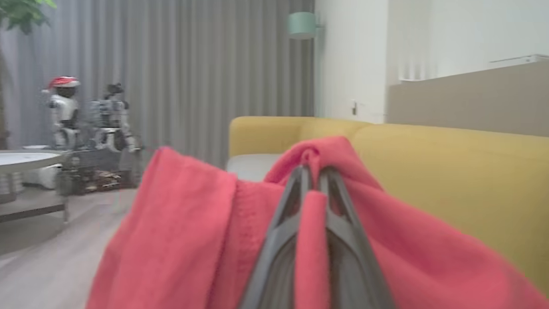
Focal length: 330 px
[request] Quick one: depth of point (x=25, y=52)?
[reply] approximately 3444 mm
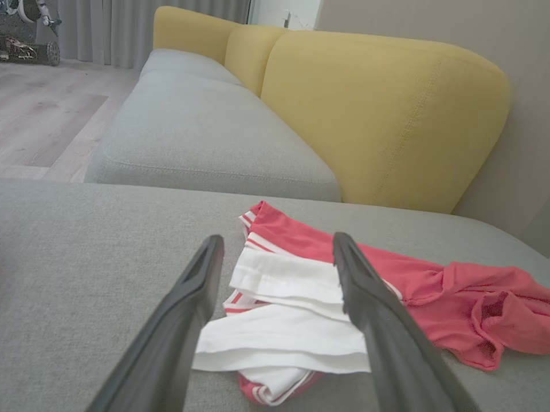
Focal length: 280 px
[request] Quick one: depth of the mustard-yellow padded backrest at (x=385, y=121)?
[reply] approximately 633 mm
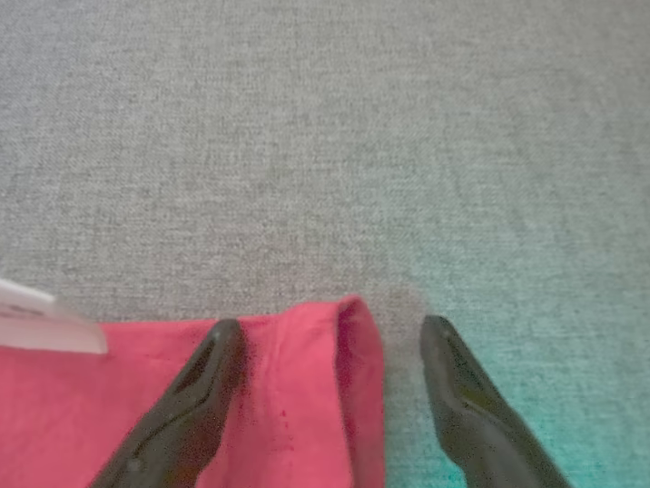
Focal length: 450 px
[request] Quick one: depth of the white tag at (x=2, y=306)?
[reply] approximately 82 mm
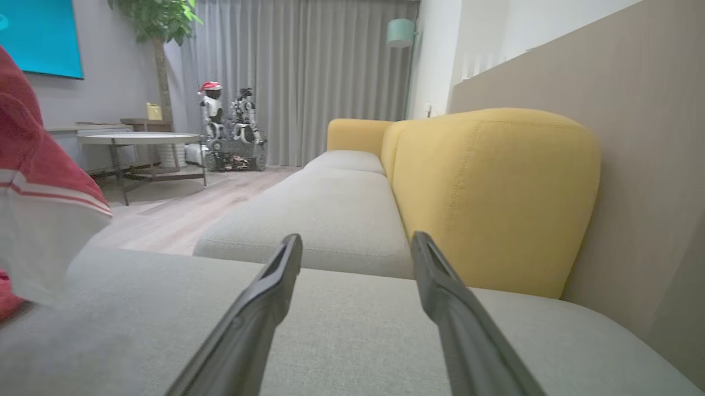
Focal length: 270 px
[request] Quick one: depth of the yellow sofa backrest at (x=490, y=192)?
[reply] approximately 517 mm
